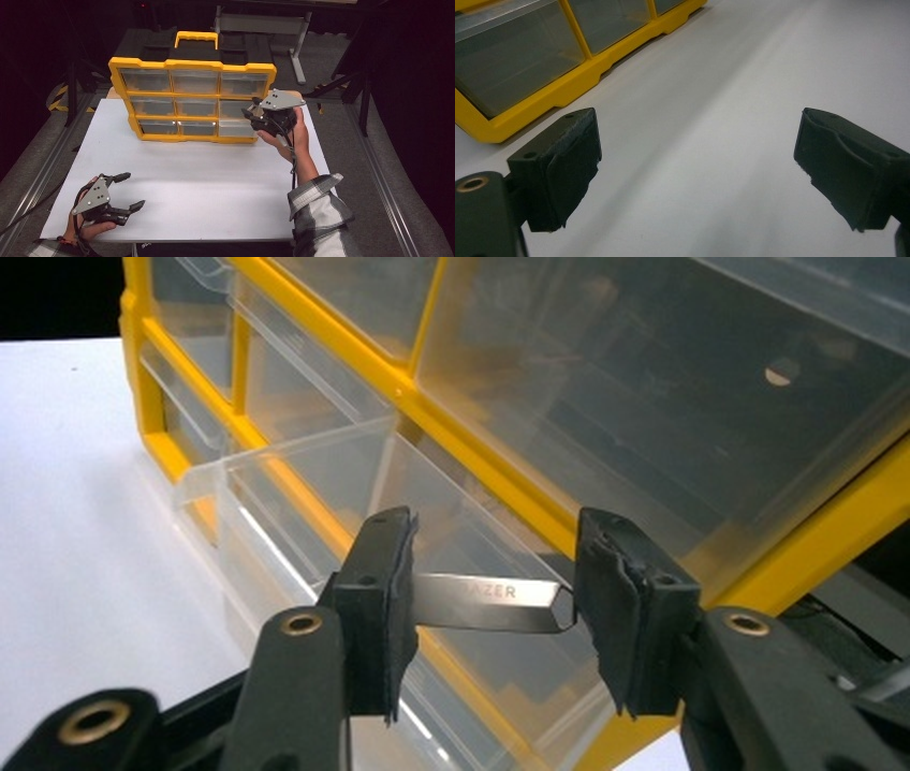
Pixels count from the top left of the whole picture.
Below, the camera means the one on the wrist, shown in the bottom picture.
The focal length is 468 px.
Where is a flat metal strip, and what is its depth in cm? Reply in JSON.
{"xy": [488, 603], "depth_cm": 9.8}
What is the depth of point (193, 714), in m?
0.062
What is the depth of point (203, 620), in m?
0.301
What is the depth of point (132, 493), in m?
0.353
